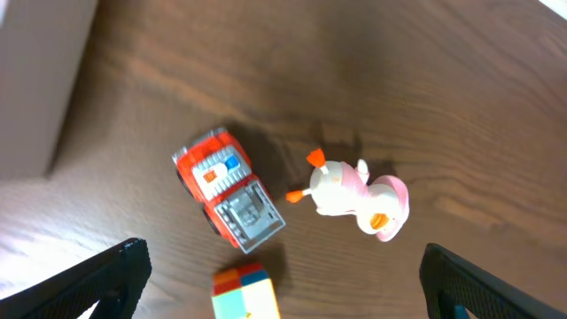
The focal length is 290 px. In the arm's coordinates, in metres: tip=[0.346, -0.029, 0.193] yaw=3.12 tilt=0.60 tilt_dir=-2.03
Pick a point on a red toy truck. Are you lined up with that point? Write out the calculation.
Red toy truck: pixel (226, 186)
Spot straight below the gripper: (235, 222)
Error right in the picture ≈ -0.007 m
Error up in the picture ≈ 0.026 m
Picture right, in the arm's axes = (cos(yaw), sin(yaw)) = (cos(3.12), sin(3.12)) = (-1.000, 0.022)
Picture up, in the arm's axes = (-sin(yaw), cos(yaw)) = (-0.022, -1.000)
Move = error right × picture right + error up × picture up = -0.007 × (-1.000, 0.022) + 0.026 × (-0.022, -1.000) = (0.006, -0.026) m
New position = tip + move = (0.346, -0.029) + (0.006, -0.026) = (0.352, -0.055) m
Length of the move = √(0.006² + (-0.026)²) = 0.027 m
Lined up (within 0.02 m)? 0.027 ≥ 0.02, so no
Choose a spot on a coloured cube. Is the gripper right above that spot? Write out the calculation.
Coloured cube: pixel (246, 292)
Spot straight below the gripper: (235, 222)
Error right in the picture ≈ 0.015 m
Error up in the picture ≈ -0.063 m
Picture right, in the arm's axes = (cos(yaw), sin(yaw)) = (cos(3.12), sin(3.12)) = (-1.000, 0.022)
Picture up, in the arm's axes = (-sin(yaw), cos(yaw)) = (-0.022, -1.000)
Move = error right × picture right + error up × picture up = 0.015 × (-1.000, 0.022) + (-0.063) × (-0.022, -1.000) = (-0.014, 0.063) m
New position = tip + move = (0.346, -0.029) + (-0.014, 0.063) = (0.332, 0.034) m
Length of the move = √((-0.014)² + 0.063²) = 0.065 m
Lined up (within 0.02 m)? 0.065 ≥ 0.02, so no
